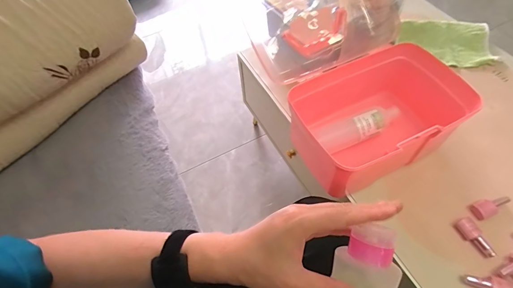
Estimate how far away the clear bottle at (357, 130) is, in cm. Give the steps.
Endpoints: (319, 143), (399, 111)
Physical size: about 18.1 cm
Size in pixels = sqrt((399 - 319)^2 + (143 - 111)^2) = 86 px
Focal length: about 300 px
Depth = focal length * physical size / size in pixels = 300 * 18.1 / 86 = 63.1 cm
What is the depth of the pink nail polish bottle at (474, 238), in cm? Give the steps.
Endpoints: (460, 218), (491, 257)
Physical size: about 9.0 cm
Size in pixels = sqrt((491 - 460)^2 + (257 - 218)^2) = 50 px
Depth = focal length * physical size / size in pixels = 300 * 9.0 / 50 = 54.0 cm
